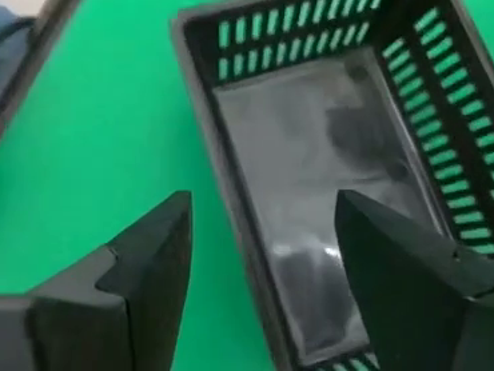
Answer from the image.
With the gripper as reference, the black basket seen at (355, 42) sits to the right.
In the gripper frame, the vertical correction needed to align with the black basket seen at (355, 42) is 2.4 cm up.
The forward distance from the fingertips along the approach axis to the black basket seen at (355, 42) is 11.1 cm.
